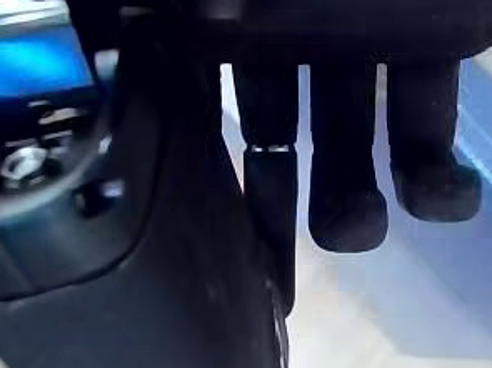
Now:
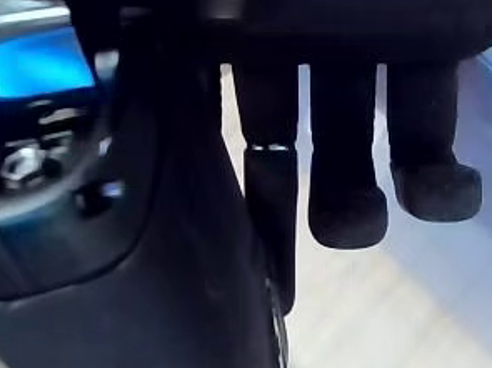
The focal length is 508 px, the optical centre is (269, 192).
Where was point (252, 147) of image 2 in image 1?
on the gripper
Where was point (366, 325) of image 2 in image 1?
hidden
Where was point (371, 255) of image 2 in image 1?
hidden
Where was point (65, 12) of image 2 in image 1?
on the gripper
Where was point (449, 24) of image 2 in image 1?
on the gripper
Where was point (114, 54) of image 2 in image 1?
on the gripper
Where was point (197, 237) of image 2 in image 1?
on the gripper
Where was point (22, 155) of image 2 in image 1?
on the gripper
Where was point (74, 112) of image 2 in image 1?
on the gripper
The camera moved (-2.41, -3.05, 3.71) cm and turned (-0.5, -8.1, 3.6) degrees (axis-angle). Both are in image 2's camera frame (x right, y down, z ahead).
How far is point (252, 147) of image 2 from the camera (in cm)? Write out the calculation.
Same point in image 1: it moves with the camera, so can't triangulate
Estimated depth ≈ 12.6 cm
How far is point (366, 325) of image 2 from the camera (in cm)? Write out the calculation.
Same point in image 1: hidden, so can't triangulate
Estimated depth ≈ 41.3 cm
